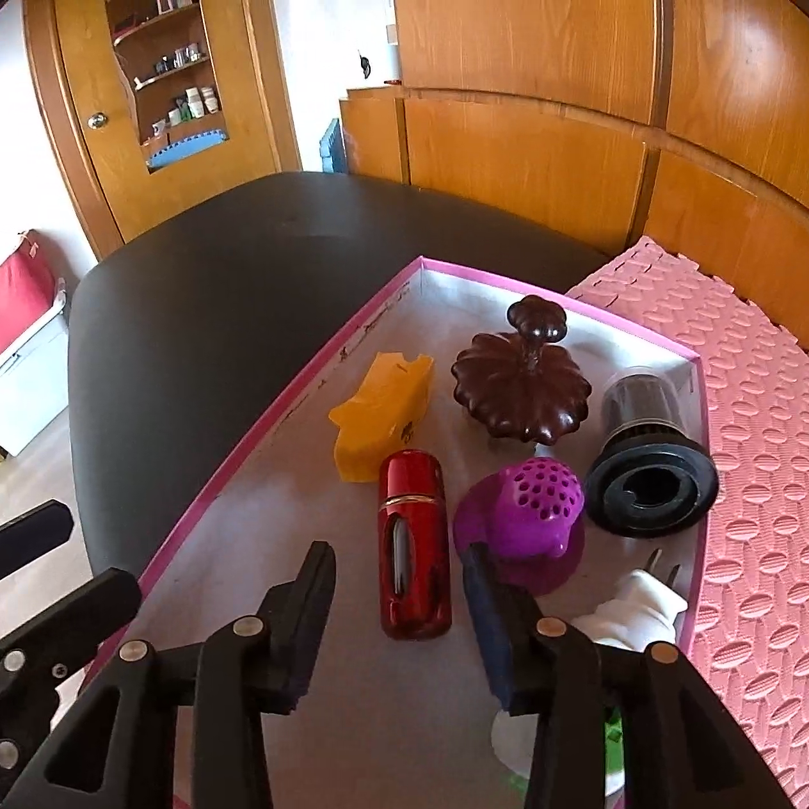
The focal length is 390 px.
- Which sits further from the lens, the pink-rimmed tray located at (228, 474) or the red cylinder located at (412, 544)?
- the pink-rimmed tray
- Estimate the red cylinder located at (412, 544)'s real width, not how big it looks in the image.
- 2.3 cm
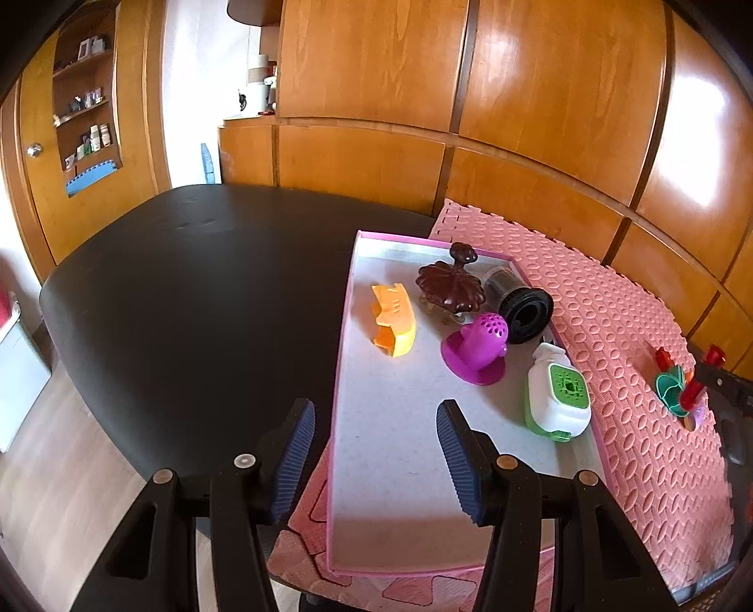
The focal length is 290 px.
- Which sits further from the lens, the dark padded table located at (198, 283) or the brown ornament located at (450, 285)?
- the dark padded table
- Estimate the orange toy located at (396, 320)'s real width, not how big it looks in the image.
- 3.0 cm
